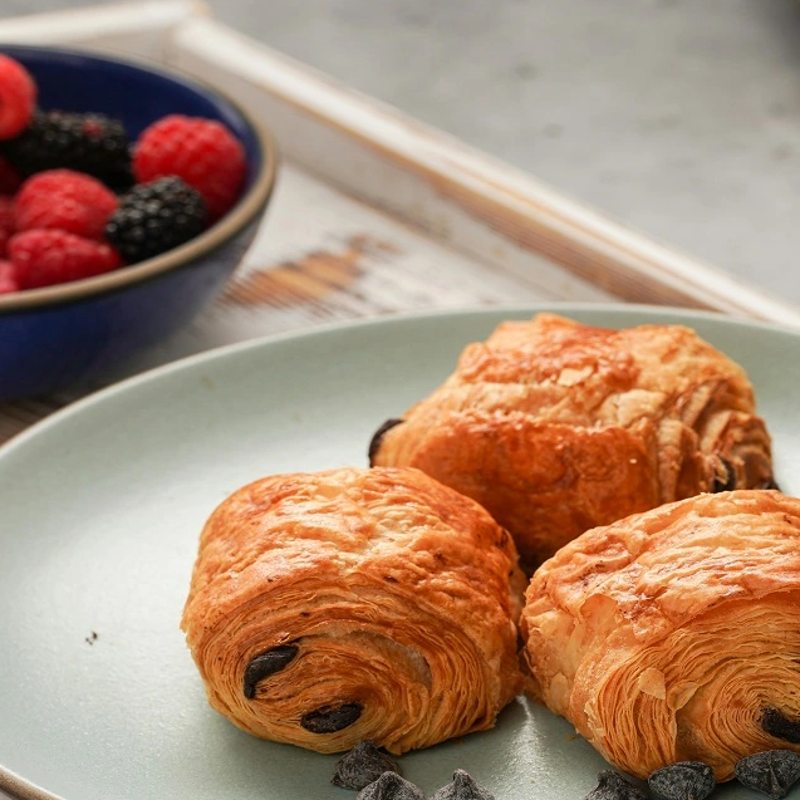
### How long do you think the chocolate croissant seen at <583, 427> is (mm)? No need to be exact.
72mm.

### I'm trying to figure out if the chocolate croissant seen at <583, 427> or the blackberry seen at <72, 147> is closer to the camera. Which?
The chocolate croissant.

